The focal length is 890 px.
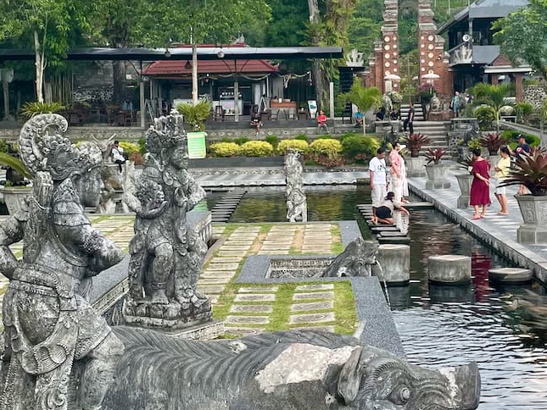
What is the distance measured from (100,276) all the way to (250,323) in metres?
1.90

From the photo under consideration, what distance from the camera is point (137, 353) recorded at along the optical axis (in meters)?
5.21

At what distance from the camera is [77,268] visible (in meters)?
4.25

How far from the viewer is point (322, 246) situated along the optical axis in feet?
41.7

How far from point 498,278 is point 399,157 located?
5.26m

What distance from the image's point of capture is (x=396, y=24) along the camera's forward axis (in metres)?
44.4

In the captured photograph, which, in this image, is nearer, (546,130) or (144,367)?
(144,367)

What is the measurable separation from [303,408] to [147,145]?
3.37 metres

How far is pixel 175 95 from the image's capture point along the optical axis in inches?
1765

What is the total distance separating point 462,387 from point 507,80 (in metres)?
43.0

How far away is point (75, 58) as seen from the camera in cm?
4045

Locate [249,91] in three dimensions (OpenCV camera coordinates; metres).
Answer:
(-1.23, -5.87, 46.14)

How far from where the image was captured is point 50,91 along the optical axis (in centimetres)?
4371

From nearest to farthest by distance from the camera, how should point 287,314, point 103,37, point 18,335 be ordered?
1. point 18,335
2. point 287,314
3. point 103,37

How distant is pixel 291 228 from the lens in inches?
588

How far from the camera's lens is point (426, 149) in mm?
32615

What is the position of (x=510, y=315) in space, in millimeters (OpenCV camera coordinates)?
(2562, 1193, 9575)

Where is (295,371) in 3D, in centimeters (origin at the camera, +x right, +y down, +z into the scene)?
(12, 91, 487)

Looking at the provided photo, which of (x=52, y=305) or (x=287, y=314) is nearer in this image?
(x=52, y=305)

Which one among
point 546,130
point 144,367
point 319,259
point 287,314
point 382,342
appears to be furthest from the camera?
point 546,130

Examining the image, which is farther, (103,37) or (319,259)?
(103,37)

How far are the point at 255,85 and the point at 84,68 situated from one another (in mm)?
8999

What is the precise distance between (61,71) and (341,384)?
41327mm
